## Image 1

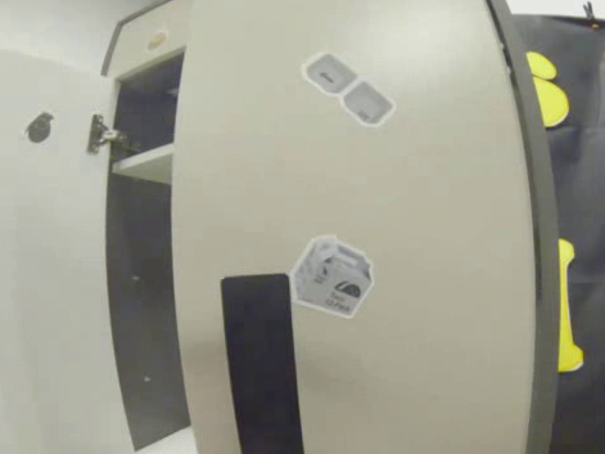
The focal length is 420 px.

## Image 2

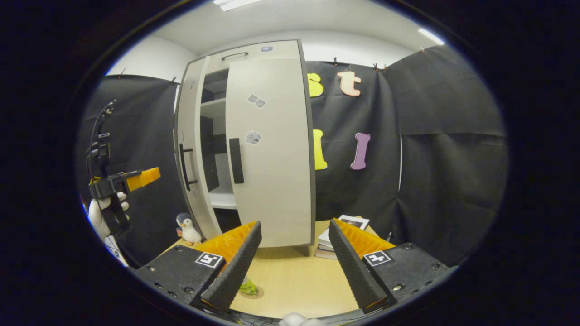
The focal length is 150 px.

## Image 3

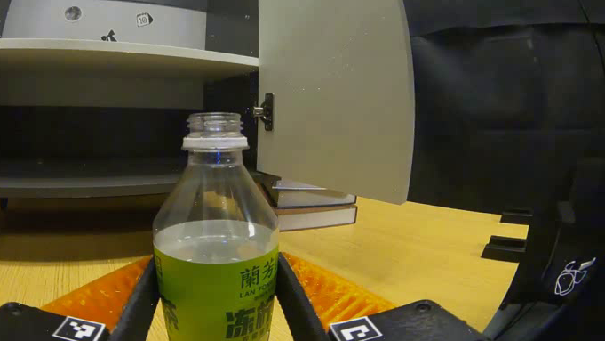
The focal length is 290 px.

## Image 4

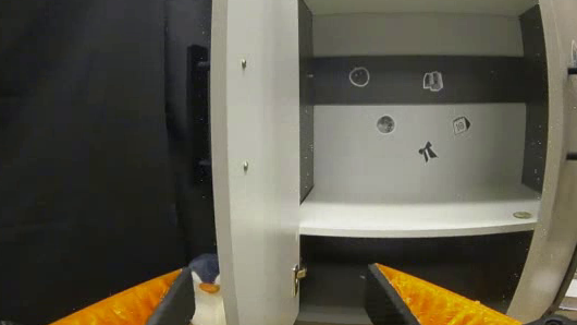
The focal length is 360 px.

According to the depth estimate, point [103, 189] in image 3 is 28.9 cm from the camera.
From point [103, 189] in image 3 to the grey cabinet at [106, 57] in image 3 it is 20.0 cm.
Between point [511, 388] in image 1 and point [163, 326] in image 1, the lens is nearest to point [511, 388] in image 1.
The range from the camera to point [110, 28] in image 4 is 82.4 cm.
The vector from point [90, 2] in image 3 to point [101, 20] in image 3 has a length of 6.0 cm.
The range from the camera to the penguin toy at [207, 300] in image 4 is 69.0 cm.
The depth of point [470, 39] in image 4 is 64.6 cm.
